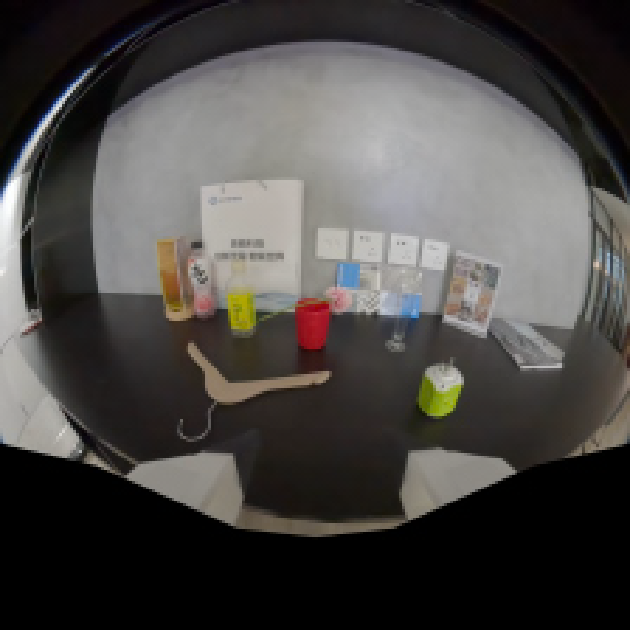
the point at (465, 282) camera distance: 59.1 cm.
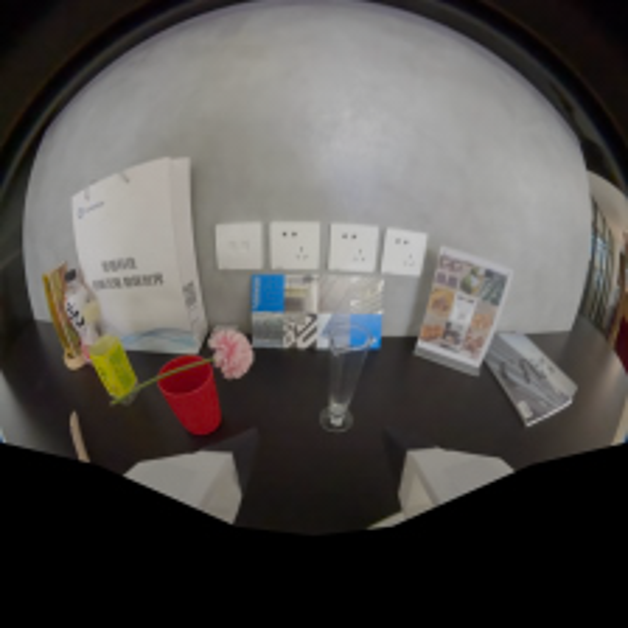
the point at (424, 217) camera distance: 39.8 cm.
